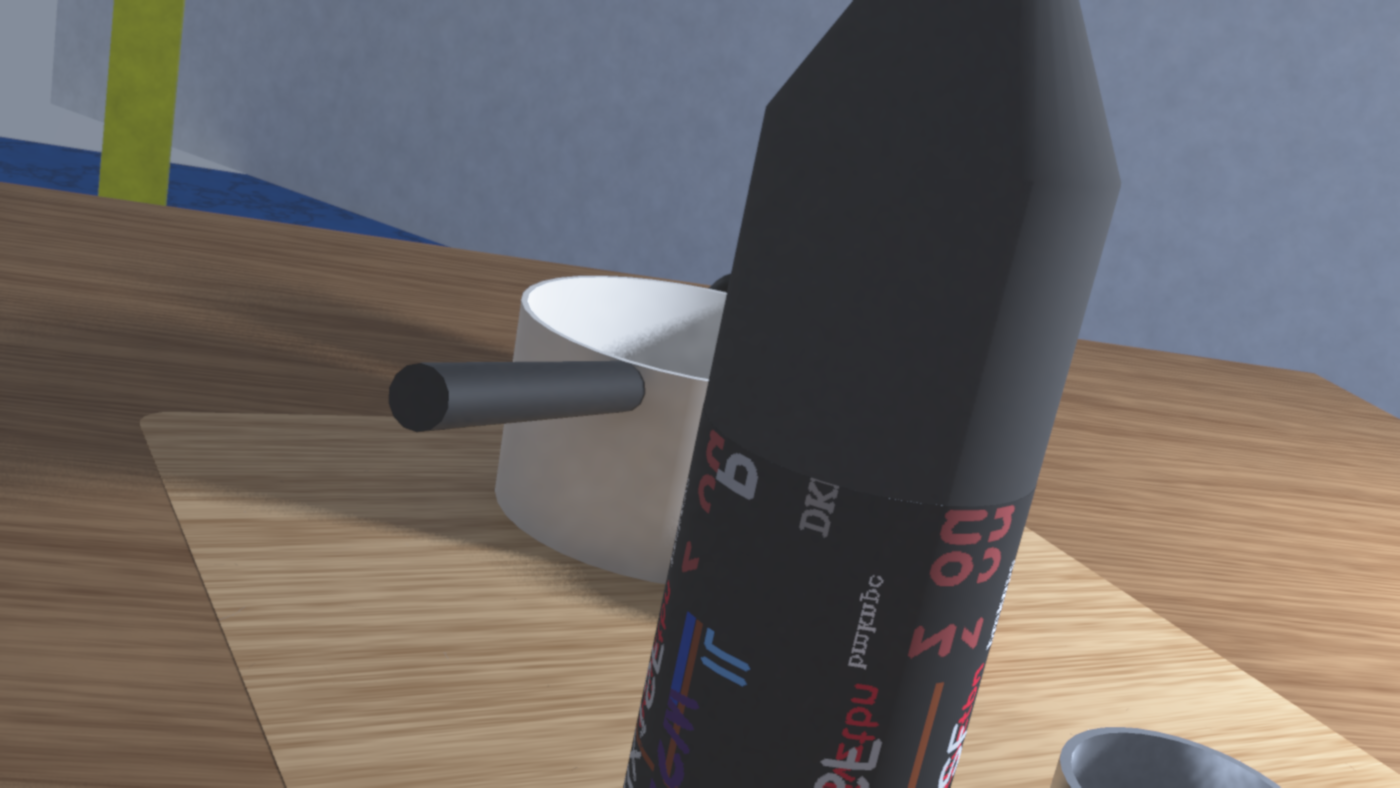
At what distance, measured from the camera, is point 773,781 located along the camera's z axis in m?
0.367

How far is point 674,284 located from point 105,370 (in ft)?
0.969

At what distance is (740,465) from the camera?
35.9 centimetres

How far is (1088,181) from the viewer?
0.334m

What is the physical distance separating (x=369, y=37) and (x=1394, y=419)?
3770mm

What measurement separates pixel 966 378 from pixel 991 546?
4.7cm

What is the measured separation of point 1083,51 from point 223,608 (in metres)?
0.373

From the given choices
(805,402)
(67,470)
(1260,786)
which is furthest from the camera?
(67,470)

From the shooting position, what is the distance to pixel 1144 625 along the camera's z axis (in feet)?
2.336

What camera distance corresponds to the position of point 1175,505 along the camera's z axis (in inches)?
35.58

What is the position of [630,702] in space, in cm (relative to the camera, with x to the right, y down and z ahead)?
(-2.5, 11.3, 54.5)

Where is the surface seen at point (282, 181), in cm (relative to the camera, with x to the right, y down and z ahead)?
(-134.2, -68.3, 477.7)

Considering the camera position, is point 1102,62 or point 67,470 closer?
point 67,470

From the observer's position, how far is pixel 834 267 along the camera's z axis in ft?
1.099

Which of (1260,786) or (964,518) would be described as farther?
(1260,786)

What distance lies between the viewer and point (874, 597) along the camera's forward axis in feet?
1.153

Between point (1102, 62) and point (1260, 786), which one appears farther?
point (1102, 62)

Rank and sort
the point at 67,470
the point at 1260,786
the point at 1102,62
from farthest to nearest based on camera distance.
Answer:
the point at 1102,62 → the point at 67,470 → the point at 1260,786

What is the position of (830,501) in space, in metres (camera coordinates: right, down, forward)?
(0.030, 0.025, 0.346)

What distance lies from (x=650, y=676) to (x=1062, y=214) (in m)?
0.163

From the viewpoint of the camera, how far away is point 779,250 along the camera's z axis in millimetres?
345

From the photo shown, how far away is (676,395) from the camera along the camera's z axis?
2.038 ft

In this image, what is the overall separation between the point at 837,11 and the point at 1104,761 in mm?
3433
